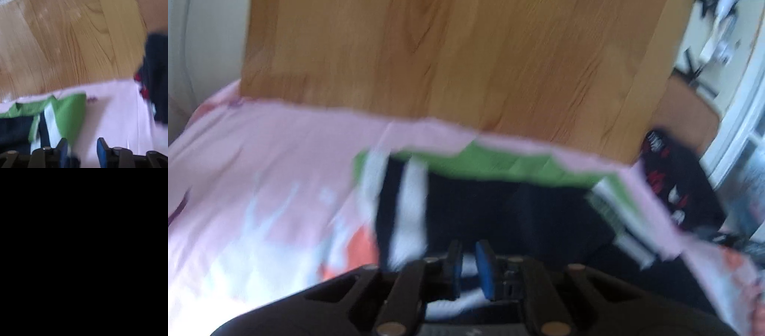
> what is distance of the spot at pixel (123, 132) to the camera
Round it.
~26 cm.
> what is distance of the spot at pixel (120, 152) to the camera
Round it.
~9 cm.
> what is distance of the spot at pixel (97, 133) to the camera
Round it.
~28 cm.
